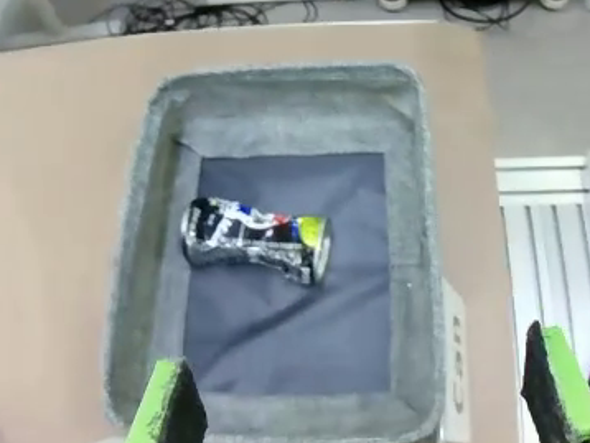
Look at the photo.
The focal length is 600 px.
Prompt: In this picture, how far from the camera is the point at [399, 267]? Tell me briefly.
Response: Around 45.8 centimetres.

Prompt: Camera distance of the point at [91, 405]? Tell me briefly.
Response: 45.3 centimetres or so.

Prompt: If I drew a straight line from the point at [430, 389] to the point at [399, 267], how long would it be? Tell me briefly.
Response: Close to 9.9 centimetres.

